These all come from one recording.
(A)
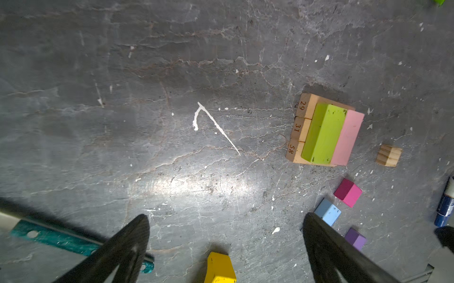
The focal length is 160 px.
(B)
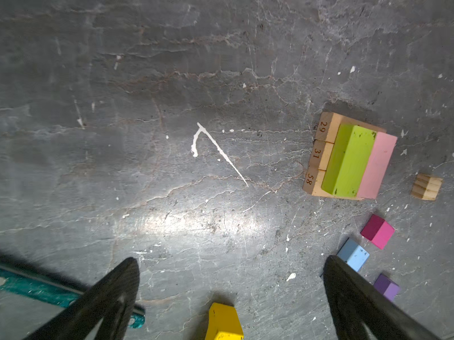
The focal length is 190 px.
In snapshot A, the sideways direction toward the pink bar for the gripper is right.
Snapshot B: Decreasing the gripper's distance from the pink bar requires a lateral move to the right.
